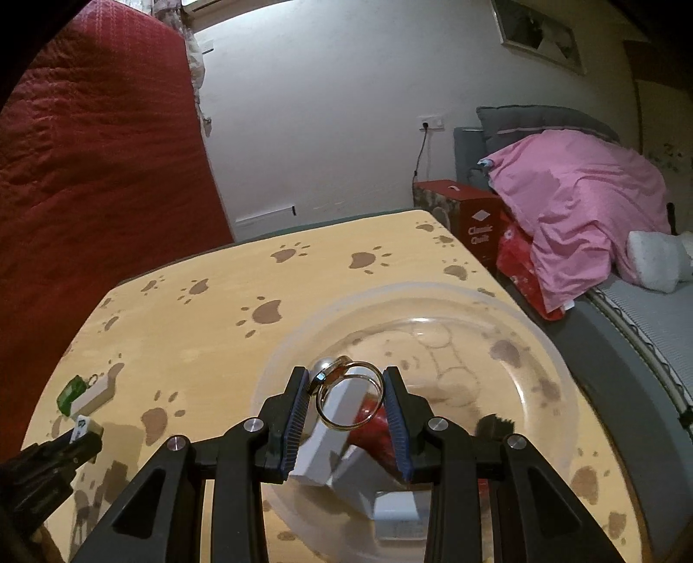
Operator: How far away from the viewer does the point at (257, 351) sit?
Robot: 0.25m
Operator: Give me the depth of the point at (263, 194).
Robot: 1.52m
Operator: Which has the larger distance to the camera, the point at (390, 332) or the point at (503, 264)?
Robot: the point at (503, 264)
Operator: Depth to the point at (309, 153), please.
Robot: 1.40m
